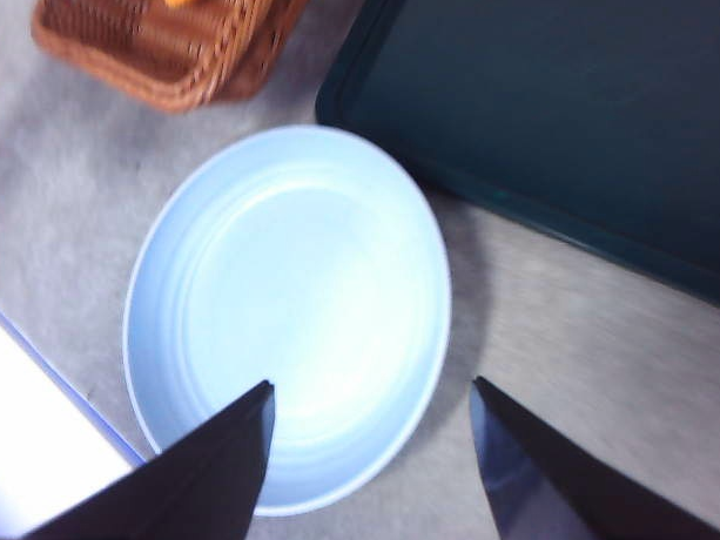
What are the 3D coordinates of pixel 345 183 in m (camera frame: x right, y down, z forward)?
(-0.008, -0.048, 0.296)

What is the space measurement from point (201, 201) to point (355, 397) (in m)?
0.147

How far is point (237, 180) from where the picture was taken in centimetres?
31.4

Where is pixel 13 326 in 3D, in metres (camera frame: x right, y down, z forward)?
(-0.258, 0.042, 0.402)

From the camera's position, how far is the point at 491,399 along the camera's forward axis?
4.19 inches

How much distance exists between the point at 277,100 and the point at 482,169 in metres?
0.144

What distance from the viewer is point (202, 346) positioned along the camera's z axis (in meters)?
0.318

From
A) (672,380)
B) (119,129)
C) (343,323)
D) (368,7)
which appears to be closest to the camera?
(672,380)

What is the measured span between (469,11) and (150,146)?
23.1cm

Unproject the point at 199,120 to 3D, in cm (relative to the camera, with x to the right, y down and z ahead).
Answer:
(-10.9, -10.1, 36.1)

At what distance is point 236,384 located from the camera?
0.304m

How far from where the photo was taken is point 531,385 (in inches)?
9.25

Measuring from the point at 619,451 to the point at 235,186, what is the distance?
240mm

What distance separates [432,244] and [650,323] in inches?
3.81

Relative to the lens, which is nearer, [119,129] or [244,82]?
[244,82]

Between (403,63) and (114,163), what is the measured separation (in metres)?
0.226

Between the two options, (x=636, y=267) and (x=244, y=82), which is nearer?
(x=636, y=267)

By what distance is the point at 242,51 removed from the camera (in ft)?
0.913

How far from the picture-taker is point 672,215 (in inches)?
8.71

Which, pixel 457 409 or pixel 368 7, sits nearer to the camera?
pixel 457 409

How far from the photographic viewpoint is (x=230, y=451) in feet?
0.302

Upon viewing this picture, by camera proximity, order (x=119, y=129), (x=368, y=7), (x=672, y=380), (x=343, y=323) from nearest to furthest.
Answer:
1. (x=672, y=380)
2. (x=343, y=323)
3. (x=368, y=7)
4. (x=119, y=129)

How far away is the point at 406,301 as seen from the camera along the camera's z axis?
0.269m
